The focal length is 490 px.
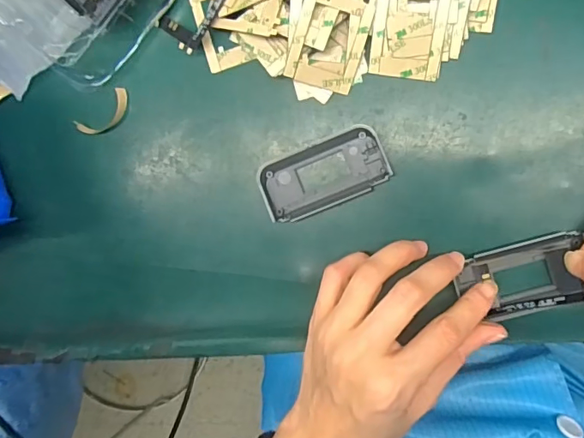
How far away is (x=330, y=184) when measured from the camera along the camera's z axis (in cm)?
29.1

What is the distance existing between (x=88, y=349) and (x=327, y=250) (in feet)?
0.557

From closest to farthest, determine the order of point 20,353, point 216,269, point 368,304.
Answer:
point 368,304
point 216,269
point 20,353

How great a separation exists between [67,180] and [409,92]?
22.5 centimetres

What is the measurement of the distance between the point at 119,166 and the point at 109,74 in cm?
5.8

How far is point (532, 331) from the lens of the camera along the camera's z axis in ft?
0.913

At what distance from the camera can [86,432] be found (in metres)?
1.182

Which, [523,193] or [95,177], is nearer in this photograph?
[523,193]

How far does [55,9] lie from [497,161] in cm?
28.4

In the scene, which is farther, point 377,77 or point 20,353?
point 20,353

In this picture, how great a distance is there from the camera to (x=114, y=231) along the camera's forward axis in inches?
12.96

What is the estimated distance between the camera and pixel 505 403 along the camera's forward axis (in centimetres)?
37.8

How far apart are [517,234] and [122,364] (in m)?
1.058

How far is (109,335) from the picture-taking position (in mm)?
331

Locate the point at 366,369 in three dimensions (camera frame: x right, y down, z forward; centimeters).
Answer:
(3.7, 7.3, 24.0)

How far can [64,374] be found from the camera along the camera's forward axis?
650 millimetres

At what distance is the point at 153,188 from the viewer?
1.037ft

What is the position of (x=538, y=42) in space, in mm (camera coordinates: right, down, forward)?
(139, -99, 256)

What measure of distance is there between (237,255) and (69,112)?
0.140 m

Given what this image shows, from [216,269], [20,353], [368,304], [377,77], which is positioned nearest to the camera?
[368,304]

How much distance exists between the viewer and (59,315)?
0.338 meters

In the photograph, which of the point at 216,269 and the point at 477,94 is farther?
the point at 216,269

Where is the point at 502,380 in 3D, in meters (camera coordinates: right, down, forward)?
(0.168, 0.127, 0.383)
